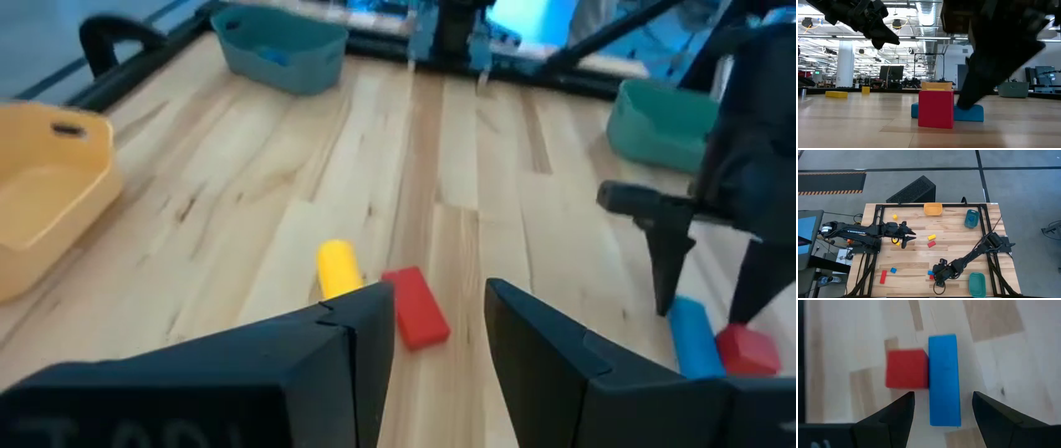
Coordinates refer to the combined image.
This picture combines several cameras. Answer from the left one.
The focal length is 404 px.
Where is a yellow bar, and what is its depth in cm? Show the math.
Location: (337, 266)
Opposite edges: (317, 272), (355, 261)
Span in pixels = sqrt((355 - 317)^2 + (272 - 261)^2) = 40 px
Actual span: about 2.9 cm
Depth = focal length * actual span / span in pixels = 404 * 2.9 / 40 = 29.3 cm
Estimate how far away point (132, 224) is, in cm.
32.4
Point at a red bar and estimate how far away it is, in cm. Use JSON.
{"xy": [416, 308], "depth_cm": 28.8}
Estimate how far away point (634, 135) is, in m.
0.478
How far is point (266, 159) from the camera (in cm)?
40.5
